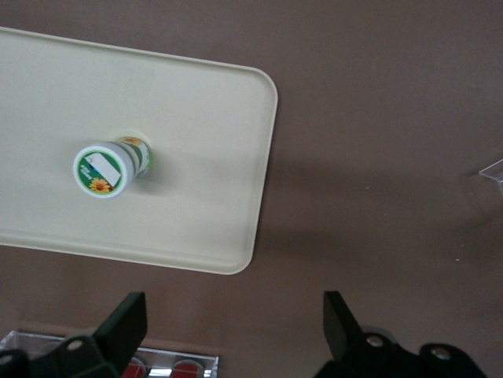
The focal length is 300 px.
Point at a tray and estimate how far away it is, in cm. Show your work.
Pixel: (204, 118)
Edge pixels: (107, 258), (141, 51)
Size in the image = sqrt((141 - 107)^2 + (258 - 51)^2) = 210 px
Real size: about 27.1 cm
Distance = focal length * real size / size in the image = 300 * 27.1 / 210 = 38.7 cm
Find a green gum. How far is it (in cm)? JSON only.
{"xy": [106, 168], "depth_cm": 28.1}
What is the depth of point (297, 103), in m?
0.361
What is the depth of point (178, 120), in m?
0.364
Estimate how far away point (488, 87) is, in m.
0.358
